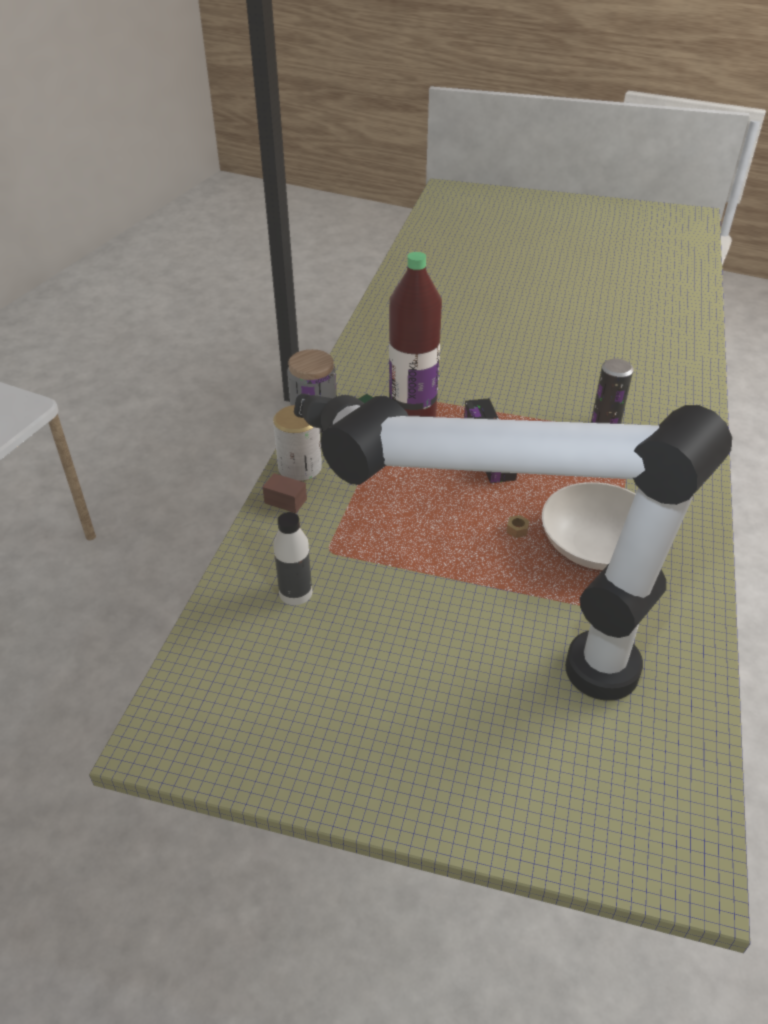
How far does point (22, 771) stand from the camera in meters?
1.933

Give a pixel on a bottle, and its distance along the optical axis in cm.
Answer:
(292, 560), 120.2 cm

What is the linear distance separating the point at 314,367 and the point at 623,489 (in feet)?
1.810

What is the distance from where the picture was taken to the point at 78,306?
3.437 meters

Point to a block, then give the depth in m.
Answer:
(284, 493), 1.390 m

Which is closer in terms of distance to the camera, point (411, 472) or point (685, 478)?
point (685, 478)

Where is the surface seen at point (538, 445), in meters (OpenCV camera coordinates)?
(0.163, -0.070, 0.920)

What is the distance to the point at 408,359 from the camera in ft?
4.850

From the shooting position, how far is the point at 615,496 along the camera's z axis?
4.545 ft

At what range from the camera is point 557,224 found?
2.197 metres

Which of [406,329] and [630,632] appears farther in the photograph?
[406,329]

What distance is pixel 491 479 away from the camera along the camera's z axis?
1.455m

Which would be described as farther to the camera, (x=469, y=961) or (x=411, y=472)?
(x=469, y=961)

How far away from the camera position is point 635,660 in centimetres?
114.7

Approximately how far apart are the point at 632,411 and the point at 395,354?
465 millimetres

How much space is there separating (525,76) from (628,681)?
122.74 inches

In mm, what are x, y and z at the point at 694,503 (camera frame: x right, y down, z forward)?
(508, -14, 1426)

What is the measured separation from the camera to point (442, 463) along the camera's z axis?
3.163 feet

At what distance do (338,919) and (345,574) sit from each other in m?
0.801
